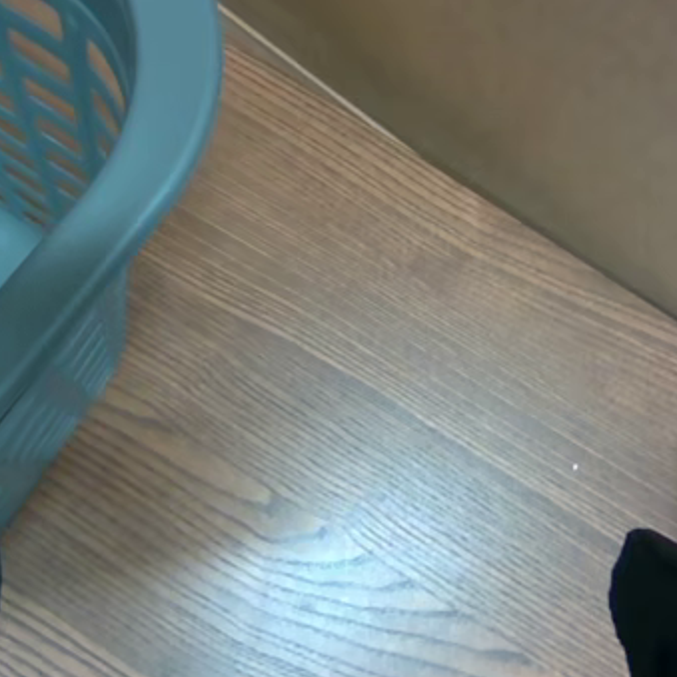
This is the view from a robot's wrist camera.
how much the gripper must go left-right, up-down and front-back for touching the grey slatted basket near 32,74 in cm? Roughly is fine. left 10, up 5, forward 18
